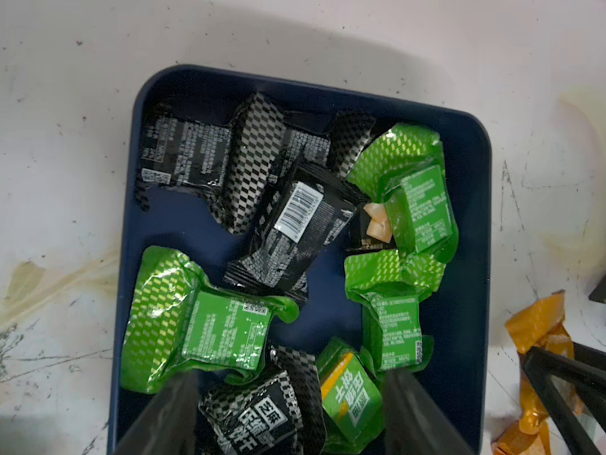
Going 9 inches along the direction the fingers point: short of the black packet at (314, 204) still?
No

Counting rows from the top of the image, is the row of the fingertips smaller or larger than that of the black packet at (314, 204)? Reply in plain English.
The row number is larger for the fingertips.

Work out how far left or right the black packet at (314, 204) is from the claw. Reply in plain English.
Measured sideways from the fingers, the position of the black packet at (314, 204) is 1.2 centimeters right.

